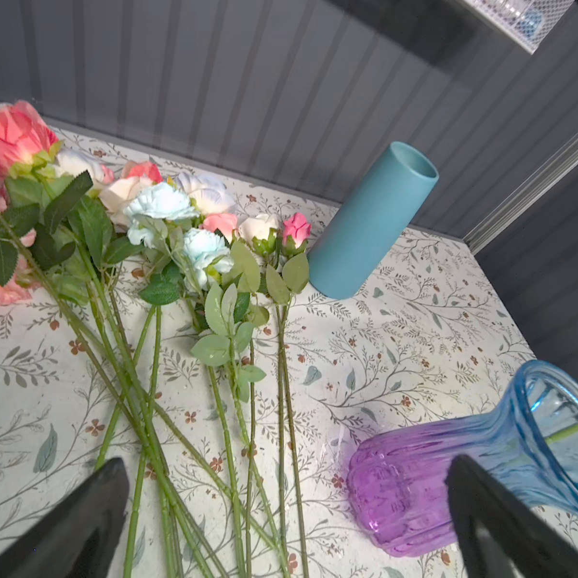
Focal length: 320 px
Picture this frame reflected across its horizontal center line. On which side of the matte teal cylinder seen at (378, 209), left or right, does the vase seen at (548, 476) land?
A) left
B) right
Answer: B) right
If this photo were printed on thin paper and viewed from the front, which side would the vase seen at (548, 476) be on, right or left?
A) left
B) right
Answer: B) right
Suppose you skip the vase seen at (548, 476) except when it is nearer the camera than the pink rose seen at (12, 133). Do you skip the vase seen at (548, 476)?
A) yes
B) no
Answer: B) no
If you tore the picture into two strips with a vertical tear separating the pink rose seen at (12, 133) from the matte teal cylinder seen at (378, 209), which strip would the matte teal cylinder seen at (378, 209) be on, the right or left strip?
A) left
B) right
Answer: B) right
